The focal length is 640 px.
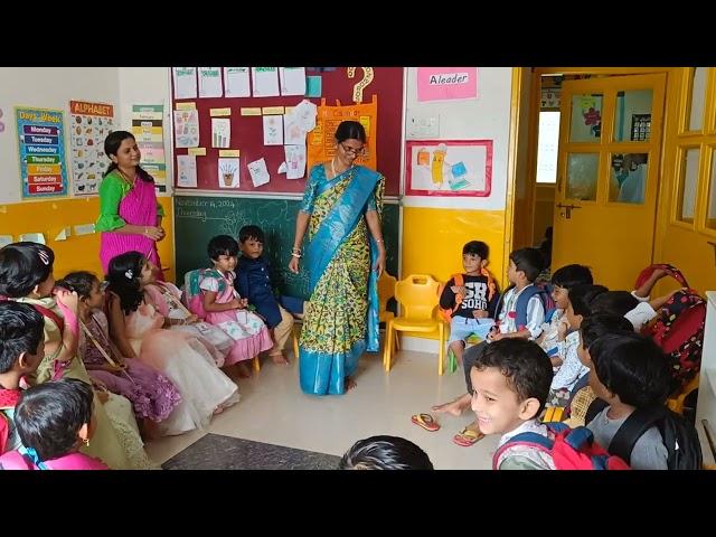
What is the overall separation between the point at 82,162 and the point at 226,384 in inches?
82.9

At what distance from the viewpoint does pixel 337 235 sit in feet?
11.1

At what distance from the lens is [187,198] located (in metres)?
4.78

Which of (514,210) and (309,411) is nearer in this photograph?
(309,411)

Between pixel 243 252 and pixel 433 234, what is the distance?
4.02 feet

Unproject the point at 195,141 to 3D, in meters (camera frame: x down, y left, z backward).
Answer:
(-0.93, 1.19, -4.66)

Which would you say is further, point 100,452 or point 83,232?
point 83,232

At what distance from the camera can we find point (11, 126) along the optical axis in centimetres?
373

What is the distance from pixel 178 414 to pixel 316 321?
2.90 ft

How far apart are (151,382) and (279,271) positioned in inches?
75.1

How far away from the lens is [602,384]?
5.51ft

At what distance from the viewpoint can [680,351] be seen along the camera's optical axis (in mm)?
2482

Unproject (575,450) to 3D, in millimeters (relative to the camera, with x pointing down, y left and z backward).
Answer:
(360, -430, -1261)

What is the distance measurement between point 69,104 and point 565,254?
3868 millimetres

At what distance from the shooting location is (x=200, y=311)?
11.9 feet

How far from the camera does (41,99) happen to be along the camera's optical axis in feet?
12.9

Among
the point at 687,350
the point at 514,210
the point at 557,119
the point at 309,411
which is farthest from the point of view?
the point at 557,119

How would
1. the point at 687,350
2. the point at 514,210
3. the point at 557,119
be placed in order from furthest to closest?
the point at 557,119
the point at 514,210
the point at 687,350

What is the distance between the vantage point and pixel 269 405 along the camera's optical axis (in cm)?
329

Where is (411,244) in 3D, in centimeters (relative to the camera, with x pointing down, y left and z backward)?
(-16, -35, -419)

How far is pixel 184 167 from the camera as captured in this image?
473 centimetres

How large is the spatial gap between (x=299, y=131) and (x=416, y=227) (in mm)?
1044
